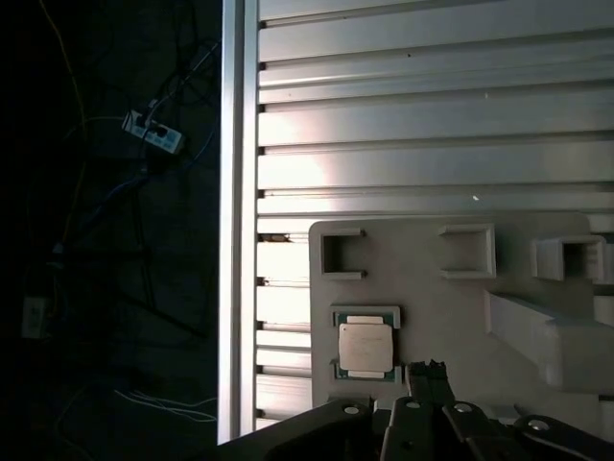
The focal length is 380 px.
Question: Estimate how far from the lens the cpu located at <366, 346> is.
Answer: Looks like 29.7 centimeters.

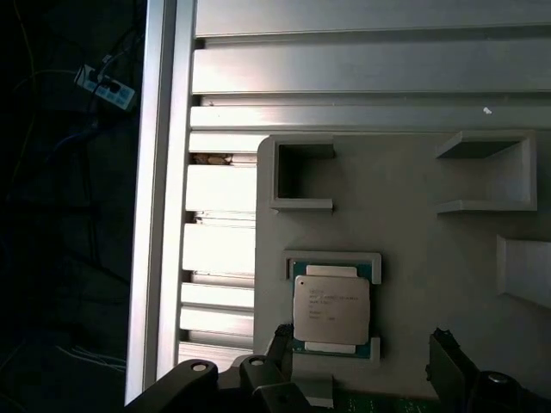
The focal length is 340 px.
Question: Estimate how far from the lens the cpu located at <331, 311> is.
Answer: Looks like 18.8 centimeters.

